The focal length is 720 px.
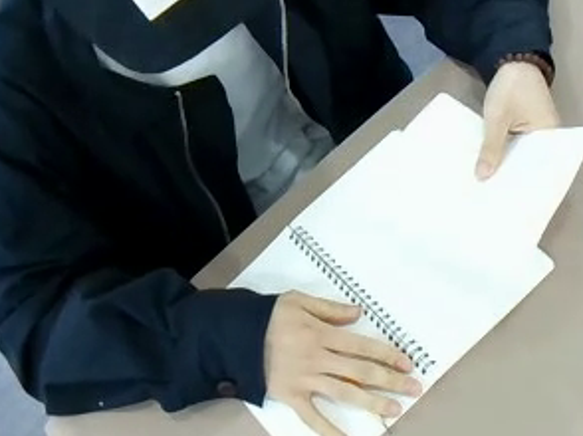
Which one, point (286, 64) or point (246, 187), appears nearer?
point (286, 64)

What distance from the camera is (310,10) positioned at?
696 mm

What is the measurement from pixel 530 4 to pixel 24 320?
554 mm

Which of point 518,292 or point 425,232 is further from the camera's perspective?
point 425,232

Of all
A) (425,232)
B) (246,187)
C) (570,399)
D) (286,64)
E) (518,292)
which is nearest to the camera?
(570,399)

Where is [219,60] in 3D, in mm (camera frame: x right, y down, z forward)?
(-74, -156, 700)

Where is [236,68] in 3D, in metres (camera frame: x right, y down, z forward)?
(-0.057, -0.151, 0.714)

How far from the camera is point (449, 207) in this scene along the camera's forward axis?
2.098ft

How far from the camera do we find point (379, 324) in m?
0.613

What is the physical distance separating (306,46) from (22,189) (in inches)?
11.93

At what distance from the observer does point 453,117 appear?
2.196ft

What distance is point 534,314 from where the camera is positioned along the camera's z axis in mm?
571

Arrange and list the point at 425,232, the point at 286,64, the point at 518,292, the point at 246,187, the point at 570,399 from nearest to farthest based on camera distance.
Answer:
the point at 570,399 → the point at 518,292 → the point at 425,232 → the point at 286,64 → the point at 246,187

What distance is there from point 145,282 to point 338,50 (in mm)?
309

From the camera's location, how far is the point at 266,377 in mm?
594

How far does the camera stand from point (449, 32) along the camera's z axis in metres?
0.686

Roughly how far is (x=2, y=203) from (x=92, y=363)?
167 mm

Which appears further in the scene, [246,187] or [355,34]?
[246,187]

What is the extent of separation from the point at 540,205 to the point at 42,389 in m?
0.472

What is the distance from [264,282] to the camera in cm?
67.0

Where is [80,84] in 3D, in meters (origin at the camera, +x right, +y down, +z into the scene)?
(-0.194, -0.124, 0.633)

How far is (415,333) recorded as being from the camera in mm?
598

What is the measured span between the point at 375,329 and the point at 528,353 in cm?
13.3
